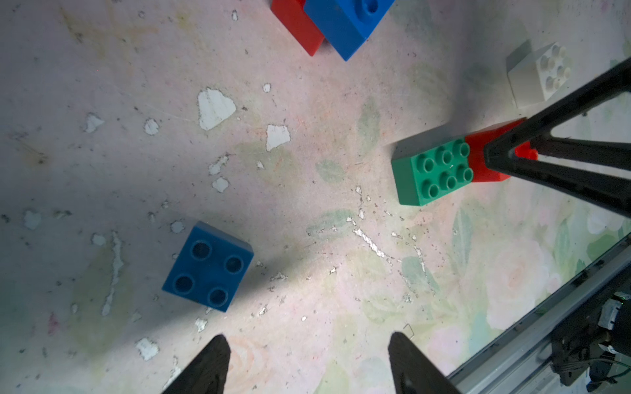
> Is the gripper going to be short of the blue brick at (213, 260) even after moving 1.1 cm in the direction it points? Reply YES or NO.
YES
> In the tool frame, what is the left/right and up/down move toward the blue brick at (213, 260)?
5 cm left and 2 cm up
